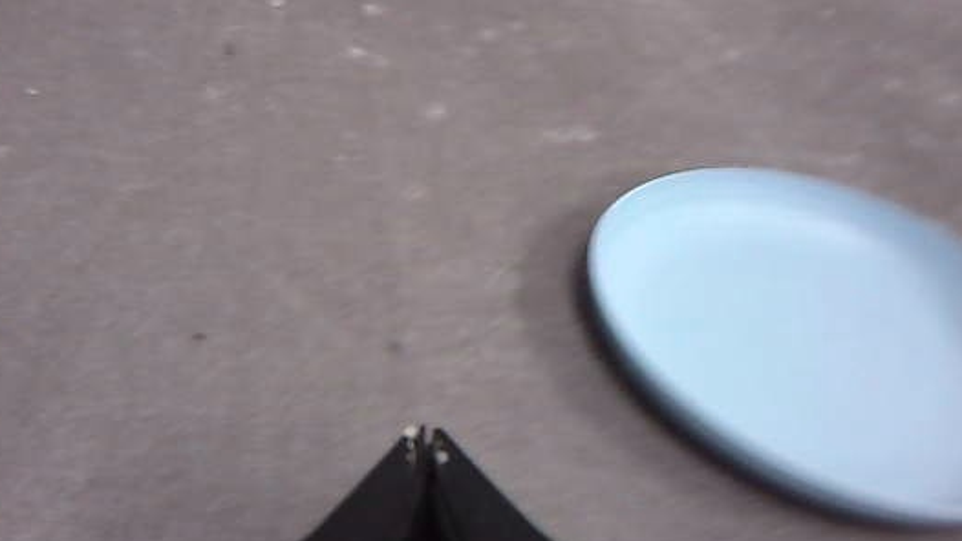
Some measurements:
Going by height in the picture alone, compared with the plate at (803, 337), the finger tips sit lower.
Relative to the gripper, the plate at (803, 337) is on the right.
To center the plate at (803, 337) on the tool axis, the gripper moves 16 centimetres right and 7 centimetres down.
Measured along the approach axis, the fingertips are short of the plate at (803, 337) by 22 centimetres.
